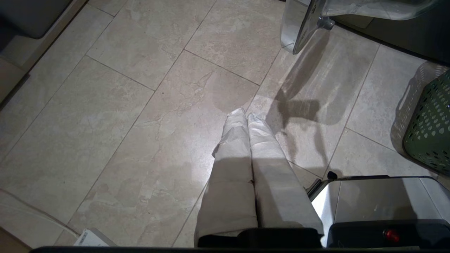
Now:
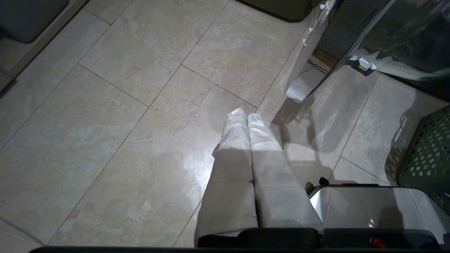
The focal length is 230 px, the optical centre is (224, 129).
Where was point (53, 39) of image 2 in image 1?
[61, 34]
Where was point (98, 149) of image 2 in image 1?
[109, 133]
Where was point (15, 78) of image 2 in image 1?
[28, 72]
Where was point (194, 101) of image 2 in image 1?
[198, 83]
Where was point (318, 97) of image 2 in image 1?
[319, 71]
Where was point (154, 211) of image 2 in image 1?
[165, 188]
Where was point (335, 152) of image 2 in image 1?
[339, 124]
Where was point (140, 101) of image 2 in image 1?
[146, 86]
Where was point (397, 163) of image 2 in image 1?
[403, 130]
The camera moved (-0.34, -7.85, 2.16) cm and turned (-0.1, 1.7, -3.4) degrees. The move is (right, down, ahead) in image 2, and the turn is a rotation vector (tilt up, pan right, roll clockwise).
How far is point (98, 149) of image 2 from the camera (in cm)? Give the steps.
Match in image 1: (109, 133)
Lens distortion: small
With the camera's turn undone = (109, 133) rotated by (0.1, -1.7, 3.4) degrees = (100, 126)
Shift in y = 126 - 149 = -23 px
Pixels from centre = 126 - 129 = -3 px
Depth = (focal length × move down - pixels from centre × move ahead) / shift = (230 × (-7.85) - (-3) × 2.16) / (-23) = (-1805.5 - (-6.48)) / (-23) = -1799.02 / (-23) = 78.2 cm
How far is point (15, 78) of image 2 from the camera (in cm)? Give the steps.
Match in image 1: (28, 72)
Lens distortion: small
With the camera's turn undone = (28, 72) rotated by (0.1, -1.7, 3.4) degrees = (20, 58)
Shift in y = 58 - 78 = -20 px
Pixels from centre = 58 - 129 = -71 px
Depth = (focal length × move down - pixels from centre × move ahead) / shift = (230 × (-7.85) - (-71) × 2.16) / (-20) = (-1805.5 - (-153.36)) / (-20) = -1652.14 / (-20) = 82.6 cm
